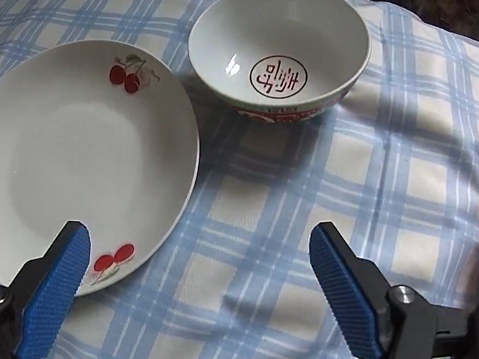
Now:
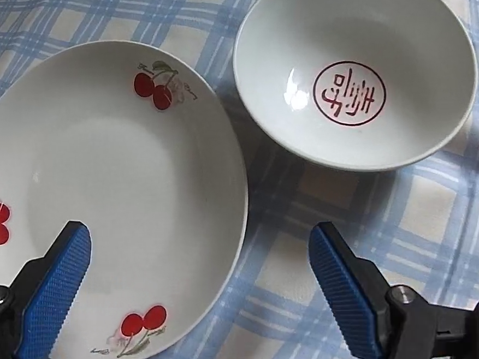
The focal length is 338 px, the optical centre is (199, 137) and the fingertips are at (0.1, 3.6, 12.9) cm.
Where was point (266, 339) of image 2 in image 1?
[221, 264]
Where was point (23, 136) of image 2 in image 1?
[11, 119]
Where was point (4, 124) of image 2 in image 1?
out of view
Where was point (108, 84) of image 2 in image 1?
[87, 76]
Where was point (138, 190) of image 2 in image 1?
[110, 156]
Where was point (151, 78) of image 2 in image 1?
[123, 68]
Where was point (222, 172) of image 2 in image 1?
[179, 132]
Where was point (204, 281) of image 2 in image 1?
[165, 220]
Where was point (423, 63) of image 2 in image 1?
[334, 50]
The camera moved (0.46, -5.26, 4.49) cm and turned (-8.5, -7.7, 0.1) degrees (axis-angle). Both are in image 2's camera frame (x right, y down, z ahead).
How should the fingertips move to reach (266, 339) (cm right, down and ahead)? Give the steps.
Match in image 1: (221, 264)
Lens distortion: too large to triangulate
Depth ≈ 13.9 cm
Right of the camera ≈ 3.2 cm
Down from the camera ≈ 9.8 cm
Offset = (right, down, depth) - fingertips = (3.2, 9.8, 13.9) - (0.1, 3.6, 12.9) = (3.1, 6.2, 1.0) cm
Between the fingers? no
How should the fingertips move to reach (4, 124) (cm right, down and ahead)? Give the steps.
Match in image 1: out of view, so can't triangulate
Depth ≈ 20.5 cm
Right of the camera ≈ -13.5 cm
Down from the camera ≈ -0.9 cm
Offset = (right, down, depth) - fingertips = (-13.5, -0.9, 20.5) - (0.1, 3.6, 12.9) = (-13.6, -4.5, 7.6) cm
Between the fingers? no
